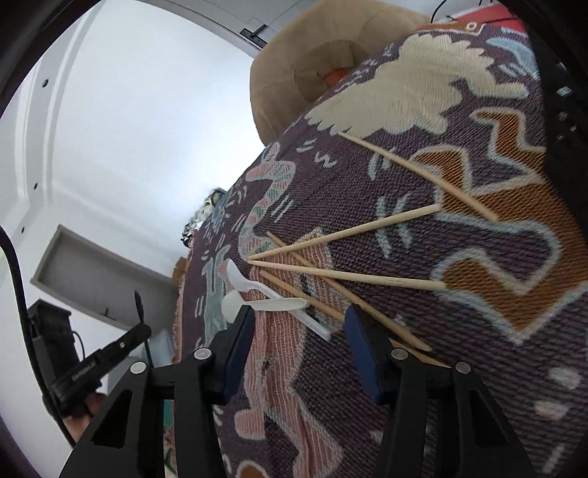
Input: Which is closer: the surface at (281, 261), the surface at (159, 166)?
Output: The surface at (281, 261).
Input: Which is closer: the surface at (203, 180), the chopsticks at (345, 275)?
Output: The chopsticks at (345, 275).
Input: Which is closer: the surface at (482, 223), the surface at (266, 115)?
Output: The surface at (482, 223).
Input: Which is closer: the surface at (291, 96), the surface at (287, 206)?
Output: The surface at (287, 206).
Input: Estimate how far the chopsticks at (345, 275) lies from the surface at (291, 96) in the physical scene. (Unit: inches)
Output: 21.6in.
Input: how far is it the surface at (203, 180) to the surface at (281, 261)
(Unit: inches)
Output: 71.0in.
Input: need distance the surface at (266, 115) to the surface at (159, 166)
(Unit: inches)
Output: 58.7in.
